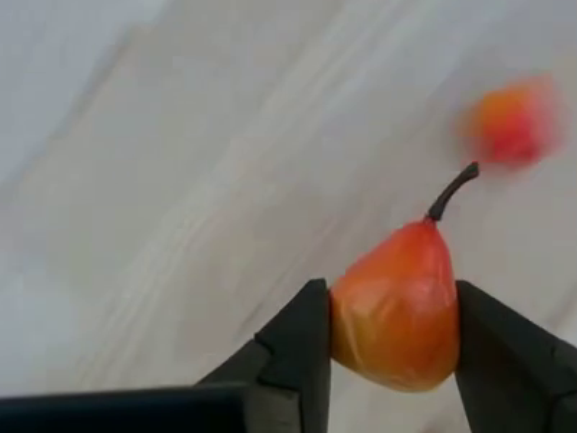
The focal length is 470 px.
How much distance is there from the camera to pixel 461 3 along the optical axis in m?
0.168

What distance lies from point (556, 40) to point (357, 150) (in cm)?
8.9

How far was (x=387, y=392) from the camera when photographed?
17.8cm

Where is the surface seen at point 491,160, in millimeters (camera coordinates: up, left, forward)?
(22, -78, 171)

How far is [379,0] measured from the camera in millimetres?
168

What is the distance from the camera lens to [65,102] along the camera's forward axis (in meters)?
0.173

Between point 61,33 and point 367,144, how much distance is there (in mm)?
114

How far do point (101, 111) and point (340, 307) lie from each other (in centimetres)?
12.4

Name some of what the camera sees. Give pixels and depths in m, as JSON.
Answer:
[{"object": "small orange-red fruit", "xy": [396, 318], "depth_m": 0.085}]

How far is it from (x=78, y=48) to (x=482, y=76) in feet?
0.481

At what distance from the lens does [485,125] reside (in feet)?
0.498

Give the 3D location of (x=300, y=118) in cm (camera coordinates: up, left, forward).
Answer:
(3.6, -0.5, 17.2)

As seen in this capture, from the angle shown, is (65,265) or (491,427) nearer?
(491,427)

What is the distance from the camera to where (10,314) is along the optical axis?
0.179 metres

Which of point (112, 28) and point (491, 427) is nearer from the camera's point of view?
point (491, 427)

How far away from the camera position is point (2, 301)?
17.9 centimetres

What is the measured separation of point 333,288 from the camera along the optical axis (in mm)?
99
